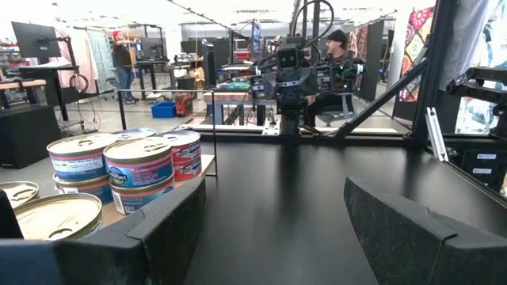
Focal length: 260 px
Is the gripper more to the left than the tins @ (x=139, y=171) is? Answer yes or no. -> No.
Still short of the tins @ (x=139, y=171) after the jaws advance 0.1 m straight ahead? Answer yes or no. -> Yes.
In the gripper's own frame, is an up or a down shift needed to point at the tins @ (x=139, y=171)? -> Down.
